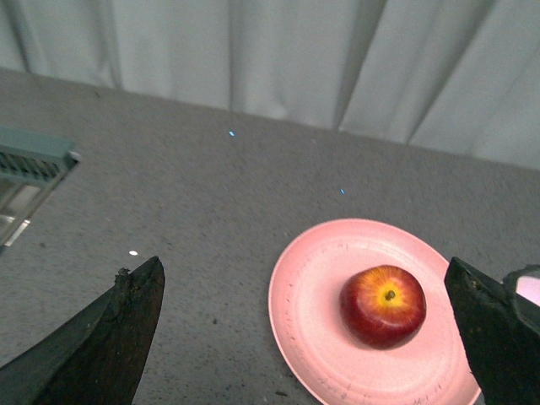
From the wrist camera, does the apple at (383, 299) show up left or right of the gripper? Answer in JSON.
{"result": "right"}
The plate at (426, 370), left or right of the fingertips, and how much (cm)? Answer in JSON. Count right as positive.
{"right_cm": 14.7}
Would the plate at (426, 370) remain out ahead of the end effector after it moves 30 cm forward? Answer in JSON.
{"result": false}
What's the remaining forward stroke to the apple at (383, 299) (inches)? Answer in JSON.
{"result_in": 5.6}
